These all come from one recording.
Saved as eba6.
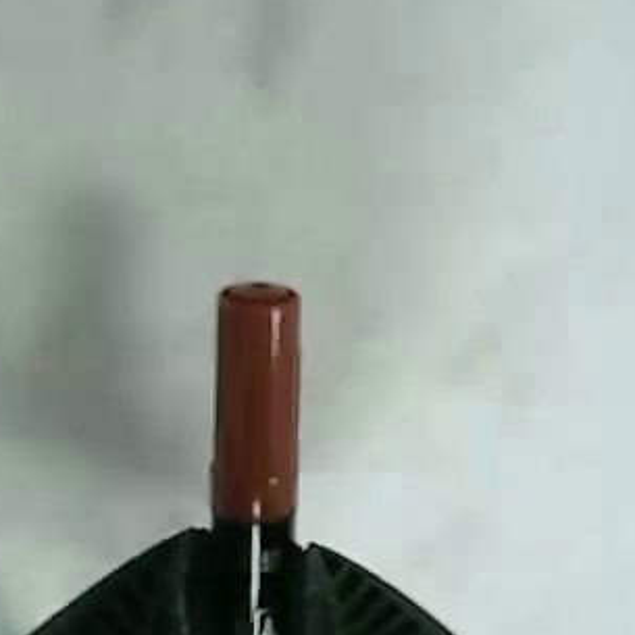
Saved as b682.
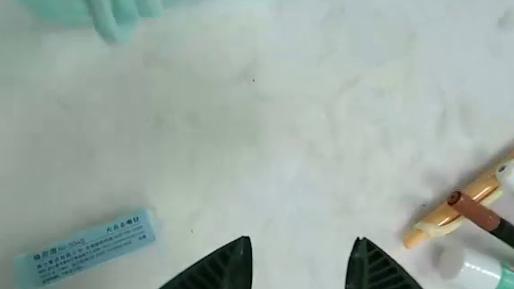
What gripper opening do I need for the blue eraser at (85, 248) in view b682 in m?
Roughly 0.017 m.

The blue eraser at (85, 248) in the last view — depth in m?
About 0.176 m from the camera.

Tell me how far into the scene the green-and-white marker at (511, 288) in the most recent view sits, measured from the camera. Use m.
It's roughly 0.196 m from the lens.

